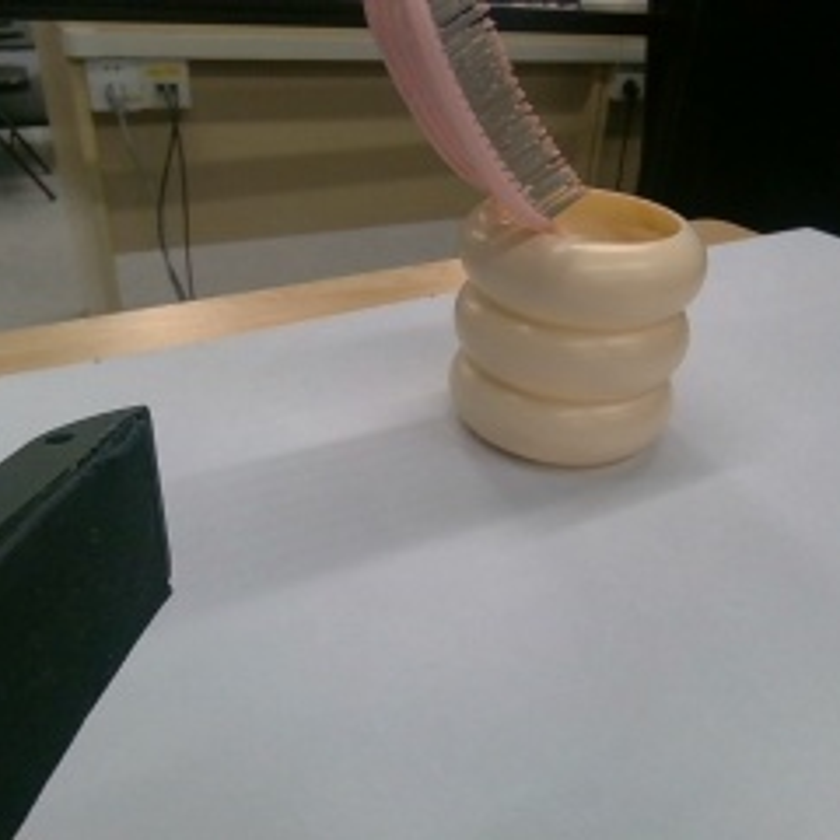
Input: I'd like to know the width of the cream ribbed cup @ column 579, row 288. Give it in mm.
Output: 97 mm
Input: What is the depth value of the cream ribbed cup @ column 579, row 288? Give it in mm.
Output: 285 mm
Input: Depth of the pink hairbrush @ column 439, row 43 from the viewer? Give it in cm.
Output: 23.9 cm
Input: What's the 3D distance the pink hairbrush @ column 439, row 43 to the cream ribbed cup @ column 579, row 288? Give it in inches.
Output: 3.9 in
